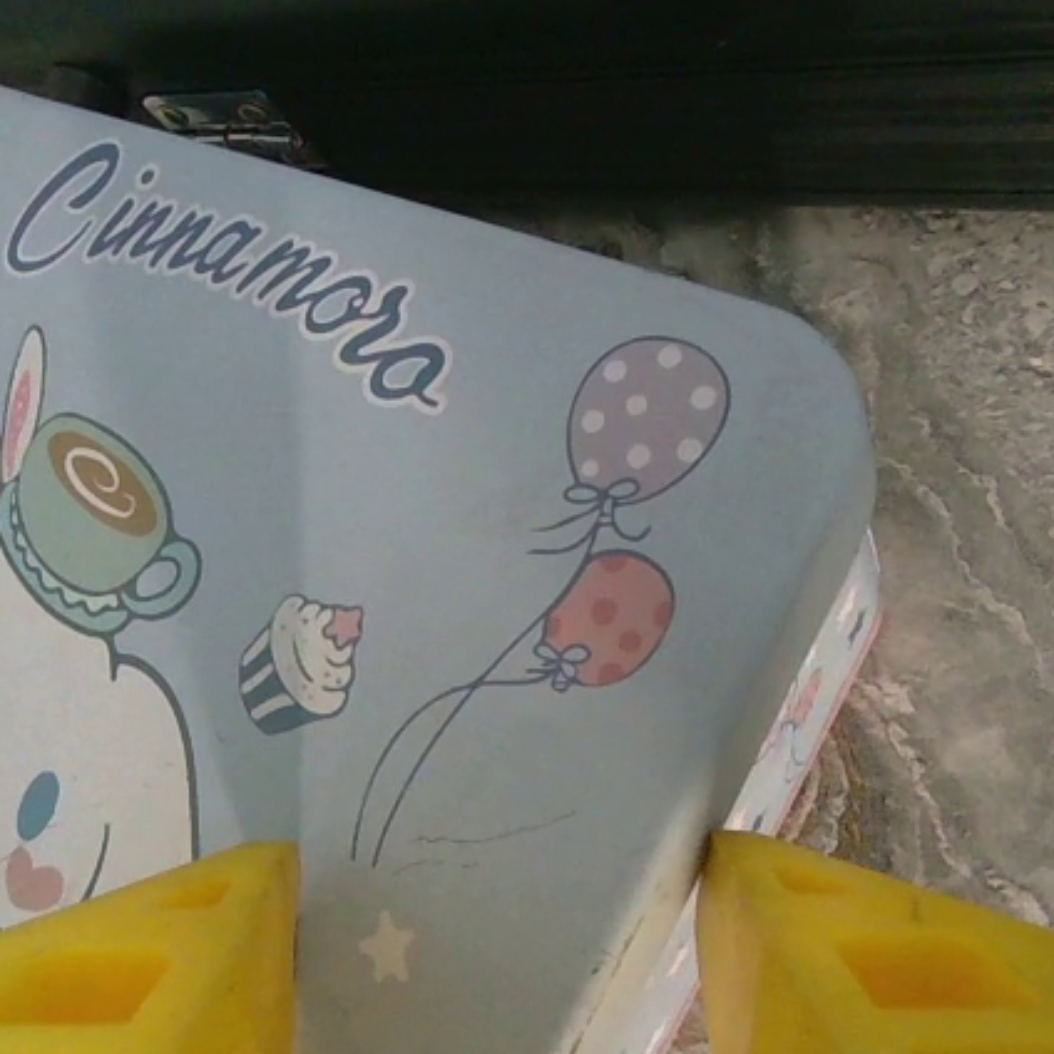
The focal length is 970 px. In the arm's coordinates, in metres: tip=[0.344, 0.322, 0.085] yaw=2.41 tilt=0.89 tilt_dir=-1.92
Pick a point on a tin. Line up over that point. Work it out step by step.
Tin: at (446, 498)
Spot straight below the gripper: (506, 890)
Gap right in the image ≈ -0.002 m
Gap up in the image ≈ 0.038 m
Image right, in the arm's axes = (cos(yaw), sin(yaw)) = (cos(2.41), sin(2.41)) = (-0.744, 0.668)
Image up, in the arm's axes = (-sin(yaw), cos(yaw)) = (-0.668, -0.744)
Move = gap right × image right + gap up × image up = -0.002 × (-0.744, 0.668) + 0.038 × (-0.668, -0.744) = (-0.024, -0.030) m
Target = tip + move = (0.344, 0.322) + (-0.024, -0.030) = (0.320, 0.292) m
Distance to move = √((-0.024)² + (-0.030)²) = 0.038 m
Lined up already (within 0.02 m)? 0.038 ≥ 0.02, so no
